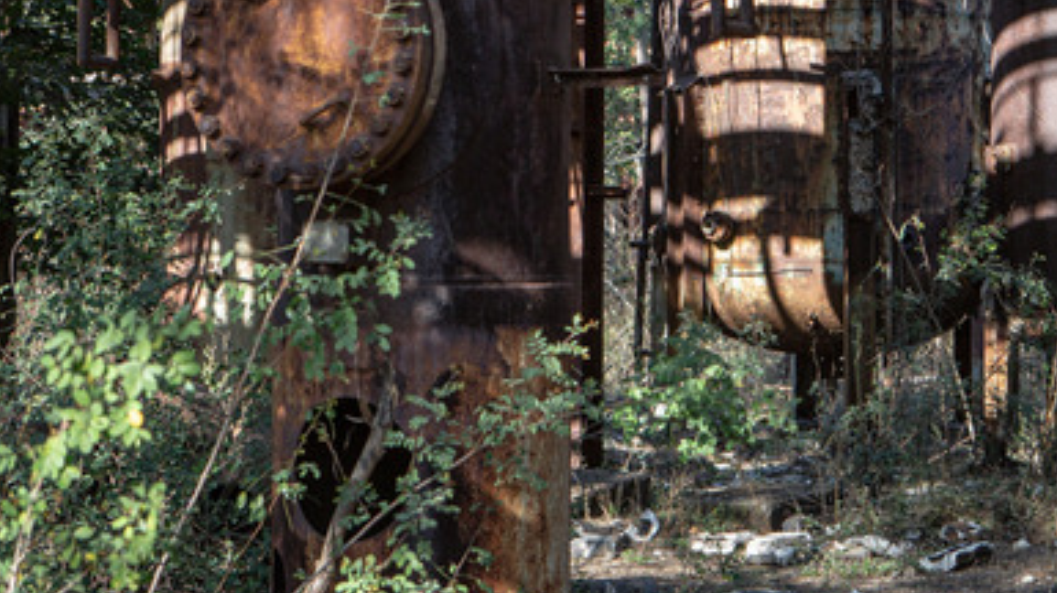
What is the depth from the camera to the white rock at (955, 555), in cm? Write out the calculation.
Opposite edges: (920, 569), (993, 549)
True size across the line of sight ≈ 40.7 cm
Size in pixels = √((993 - 920)² + (569 - 549)²) = 76 px
Focal length ≈ 2050 px
Distance = focal length · true size / size in pixels = 2050 · 40.7 / 76 = 1097.8 cm
